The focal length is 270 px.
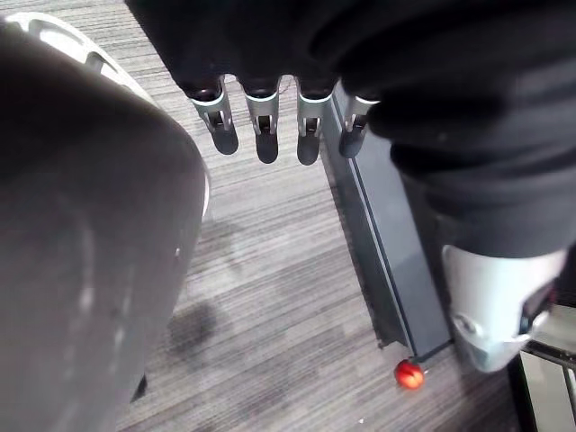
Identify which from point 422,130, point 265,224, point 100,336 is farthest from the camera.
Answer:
point 265,224

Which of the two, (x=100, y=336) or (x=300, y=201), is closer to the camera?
(x=100, y=336)

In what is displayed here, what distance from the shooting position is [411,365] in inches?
25.93

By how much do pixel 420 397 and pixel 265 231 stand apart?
0.575 metres

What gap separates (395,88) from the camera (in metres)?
0.062

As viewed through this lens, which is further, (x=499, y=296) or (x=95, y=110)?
(x=95, y=110)

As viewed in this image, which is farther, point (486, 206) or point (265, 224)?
point (265, 224)

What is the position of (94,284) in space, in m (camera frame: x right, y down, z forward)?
(-0.077, 0.023, 0.105)

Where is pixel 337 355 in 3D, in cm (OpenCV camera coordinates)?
(9.7, 30.7, 63.8)

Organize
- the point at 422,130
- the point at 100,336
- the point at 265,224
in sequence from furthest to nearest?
the point at 265,224, the point at 100,336, the point at 422,130

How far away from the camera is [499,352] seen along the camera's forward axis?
0.295ft

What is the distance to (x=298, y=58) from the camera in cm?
8.0

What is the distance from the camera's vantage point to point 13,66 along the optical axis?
0.280ft

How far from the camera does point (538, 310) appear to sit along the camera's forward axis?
0.252 feet

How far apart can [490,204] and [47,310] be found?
0.132 metres

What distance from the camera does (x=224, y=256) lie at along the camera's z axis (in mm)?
588

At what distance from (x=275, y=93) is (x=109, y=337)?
0.129 metres

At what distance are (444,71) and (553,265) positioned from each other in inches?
2.20

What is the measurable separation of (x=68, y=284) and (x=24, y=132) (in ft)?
0.170

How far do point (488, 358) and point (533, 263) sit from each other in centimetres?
4.5

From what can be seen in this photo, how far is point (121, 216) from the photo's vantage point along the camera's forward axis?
0.386 feet

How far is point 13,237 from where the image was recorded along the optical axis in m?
0.081

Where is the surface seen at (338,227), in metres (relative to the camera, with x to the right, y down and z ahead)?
(0.103, 0.009, 0.662)
